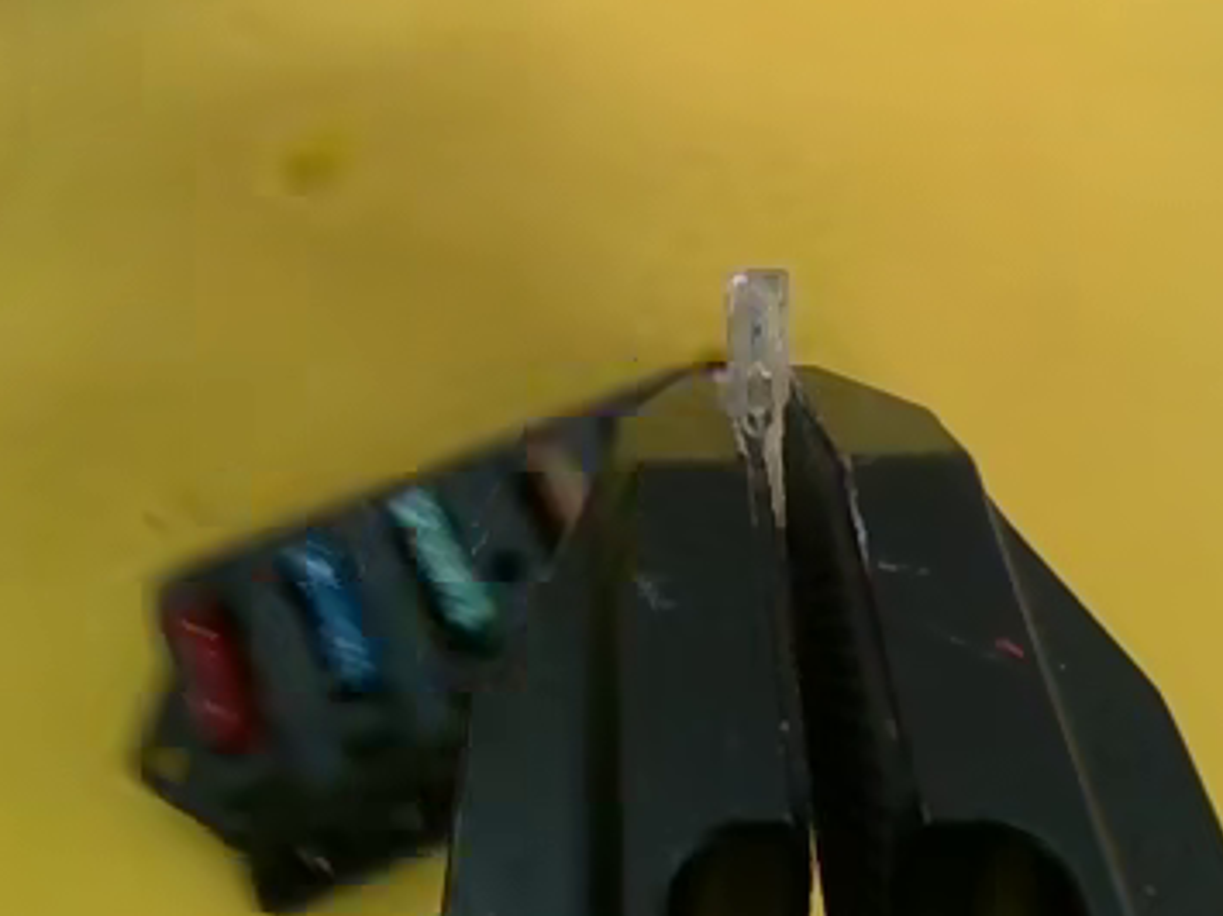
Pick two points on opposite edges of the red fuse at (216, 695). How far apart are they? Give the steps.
True span ≈ 1.9 cm
Opposite edges: (200, 603), (226, 749)
Apparent span = √((226 − 200)² + (749 − 603)²) = 148 px
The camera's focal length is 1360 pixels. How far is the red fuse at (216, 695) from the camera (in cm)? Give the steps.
Depth = focal length × true span / apparent span = 1360 × 1.9 / 148 = 17.5 cm
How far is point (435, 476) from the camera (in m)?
0.187
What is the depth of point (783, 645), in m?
0.066
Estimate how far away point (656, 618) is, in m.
0.066
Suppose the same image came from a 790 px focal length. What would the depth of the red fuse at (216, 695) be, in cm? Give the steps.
Depth = focal length × true span / apparent span = 790 × 1.9 / 148 = 10.1 cm
